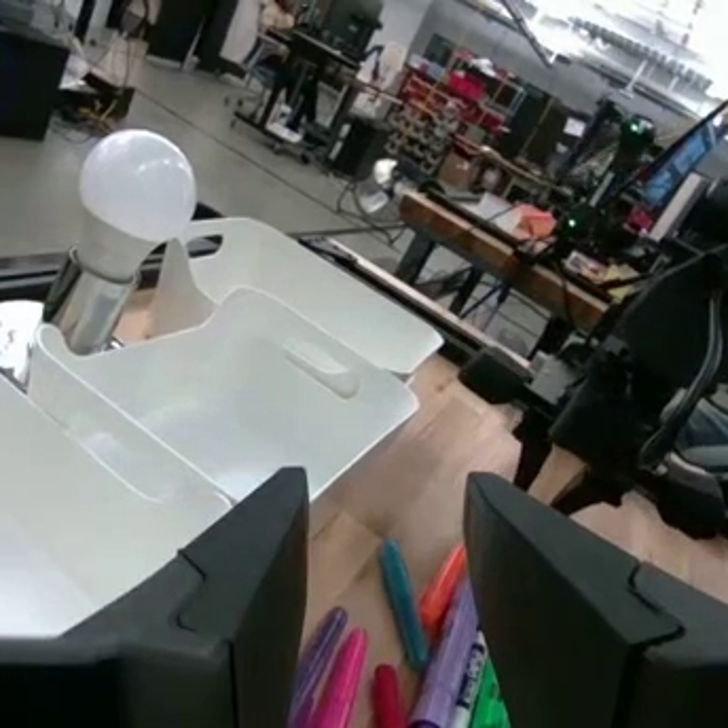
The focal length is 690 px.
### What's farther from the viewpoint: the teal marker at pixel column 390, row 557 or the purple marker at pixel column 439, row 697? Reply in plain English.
The teal marker is further away.

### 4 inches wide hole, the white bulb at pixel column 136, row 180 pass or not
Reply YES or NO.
YES.

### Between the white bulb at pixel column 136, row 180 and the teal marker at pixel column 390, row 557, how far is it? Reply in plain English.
~9.7 inches

